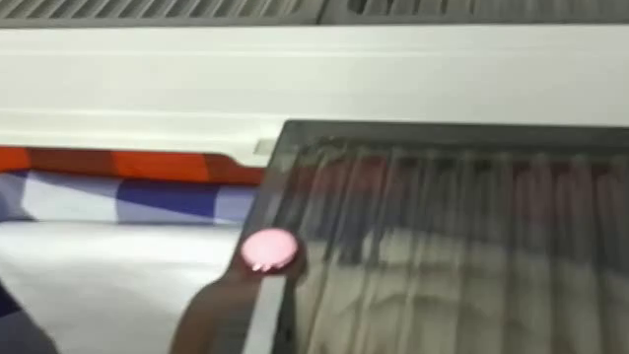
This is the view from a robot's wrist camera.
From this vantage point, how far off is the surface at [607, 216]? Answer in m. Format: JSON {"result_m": 0.198}
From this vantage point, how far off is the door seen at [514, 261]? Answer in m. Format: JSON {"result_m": 0.191}
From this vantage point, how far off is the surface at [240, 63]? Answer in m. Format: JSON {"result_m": 0.286}
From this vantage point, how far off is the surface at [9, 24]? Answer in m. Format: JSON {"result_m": 0.338}
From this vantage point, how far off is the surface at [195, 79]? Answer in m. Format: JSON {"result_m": 0.283}
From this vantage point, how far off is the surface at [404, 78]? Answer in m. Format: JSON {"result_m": 0.263}
